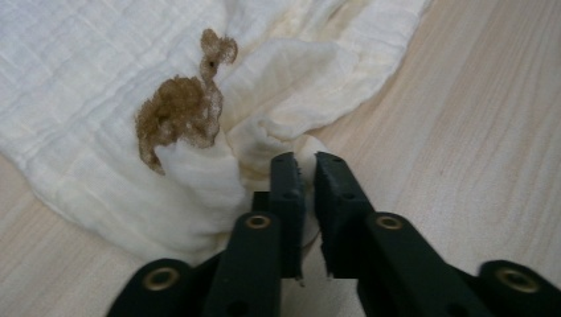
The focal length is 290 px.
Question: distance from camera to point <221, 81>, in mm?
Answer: 98 mm

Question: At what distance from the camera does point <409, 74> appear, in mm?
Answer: 139 mm

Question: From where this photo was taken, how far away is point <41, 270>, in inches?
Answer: 4.1 in

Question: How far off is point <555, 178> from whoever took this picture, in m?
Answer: 0.122 m

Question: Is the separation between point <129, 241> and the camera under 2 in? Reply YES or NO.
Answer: NO

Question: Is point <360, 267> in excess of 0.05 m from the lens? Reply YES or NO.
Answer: YES

